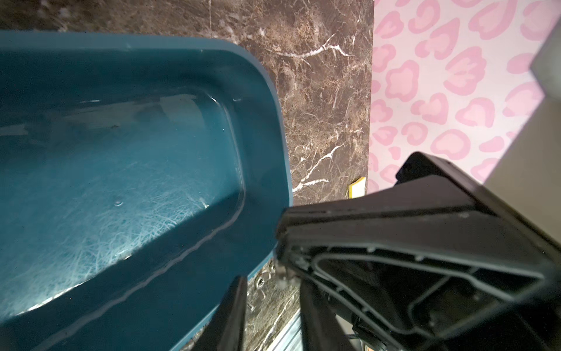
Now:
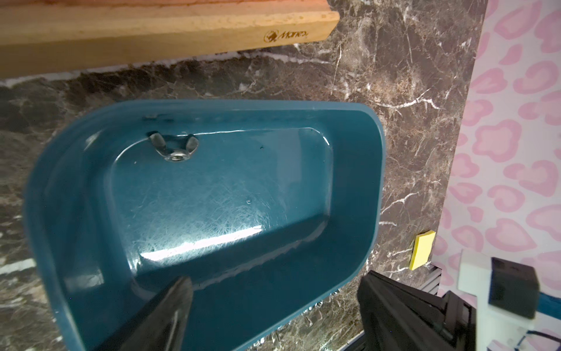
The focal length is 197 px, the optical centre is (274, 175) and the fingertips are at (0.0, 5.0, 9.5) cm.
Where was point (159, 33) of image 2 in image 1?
out of view
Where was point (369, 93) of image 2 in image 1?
[265, 40]
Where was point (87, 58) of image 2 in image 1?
out of view
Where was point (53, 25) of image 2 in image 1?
out of view
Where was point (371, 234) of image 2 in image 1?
[286, 195]
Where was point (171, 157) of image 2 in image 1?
out of view
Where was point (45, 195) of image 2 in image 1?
out of view
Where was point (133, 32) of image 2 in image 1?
out of view
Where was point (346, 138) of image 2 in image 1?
[237, 95]
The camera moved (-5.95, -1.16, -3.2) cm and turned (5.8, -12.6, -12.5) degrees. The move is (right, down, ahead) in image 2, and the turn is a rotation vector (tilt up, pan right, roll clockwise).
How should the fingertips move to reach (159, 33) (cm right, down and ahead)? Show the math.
In image 1: out of view, so can't triangulate
Estimated depth: about 9.2 cm
Right of the camera: about -5.4 cm
Down from the camera: about -6.3 cm
Offset = (right, down, depth) - fingertips = (-5.4, -6.3, 9.2) - (0.0, 5.0, 9.5) = (-5.4, -11.3, -0.3) cm
Between the fingers? no
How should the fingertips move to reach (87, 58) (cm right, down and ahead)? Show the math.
In image 1: out of view, so can't triangulate
Estimated depth: about 8.8 cm
Right of the camera: about -8.4 cm
Down from the camera: about -4.9 cm
Offset = (right, down, depth) - fingertips = (-8.4, -4.9, 8.8) - (0.0, 5.0, 9.5) = (-8.4, -9.9, -0.7) cm
Between the fingers? no
